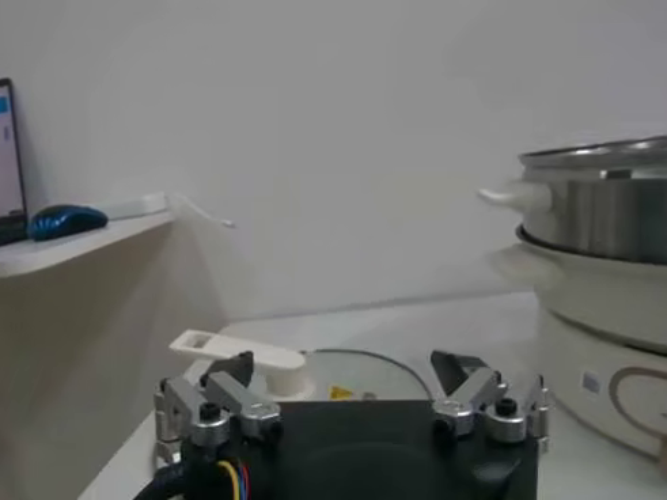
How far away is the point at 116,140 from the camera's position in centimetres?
72.3

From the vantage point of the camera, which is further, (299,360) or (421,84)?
(421,84)

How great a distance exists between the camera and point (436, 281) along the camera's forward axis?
2.391 feet

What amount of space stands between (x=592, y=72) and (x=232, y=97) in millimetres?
531

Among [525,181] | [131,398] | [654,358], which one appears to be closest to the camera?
[654,358]

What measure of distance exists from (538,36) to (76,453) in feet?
3.588

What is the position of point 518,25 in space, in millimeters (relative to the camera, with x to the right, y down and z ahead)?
(263, -320, 642)

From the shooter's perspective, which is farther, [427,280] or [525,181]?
[427,280]

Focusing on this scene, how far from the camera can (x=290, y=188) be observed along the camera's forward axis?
71.7cm

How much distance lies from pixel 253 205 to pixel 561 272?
1.643 ft

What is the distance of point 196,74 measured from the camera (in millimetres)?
691

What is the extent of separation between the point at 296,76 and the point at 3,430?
892mm

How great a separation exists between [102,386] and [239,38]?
66.7 centimetres

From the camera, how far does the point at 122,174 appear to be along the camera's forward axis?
73.4 cm

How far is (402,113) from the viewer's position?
680 mm

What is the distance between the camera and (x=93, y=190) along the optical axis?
0.743m

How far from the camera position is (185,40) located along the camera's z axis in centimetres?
68.2

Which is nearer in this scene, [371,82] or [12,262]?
[12,262]

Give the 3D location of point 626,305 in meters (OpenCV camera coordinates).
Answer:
(0.195, 0.037, 0.300)

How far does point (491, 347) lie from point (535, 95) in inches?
14.76

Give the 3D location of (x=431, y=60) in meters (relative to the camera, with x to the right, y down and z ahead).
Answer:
(0.143, -0.278, 0.661)

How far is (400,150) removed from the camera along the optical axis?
2.268ft

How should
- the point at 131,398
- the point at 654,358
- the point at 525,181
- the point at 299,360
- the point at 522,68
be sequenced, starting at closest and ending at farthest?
the point at 654,358
the point at 525,181
the point at 299,360
the point at 522,68
the point at 131,398
